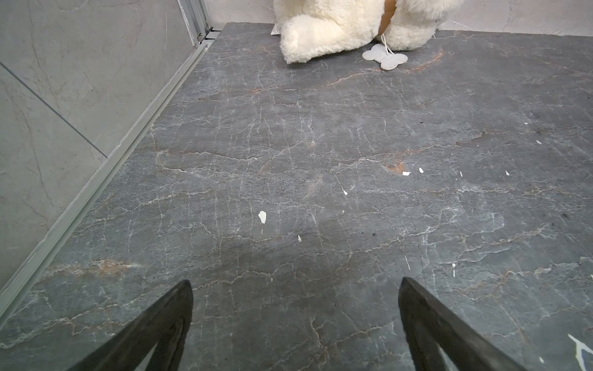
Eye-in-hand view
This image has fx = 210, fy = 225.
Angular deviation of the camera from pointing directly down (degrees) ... 33
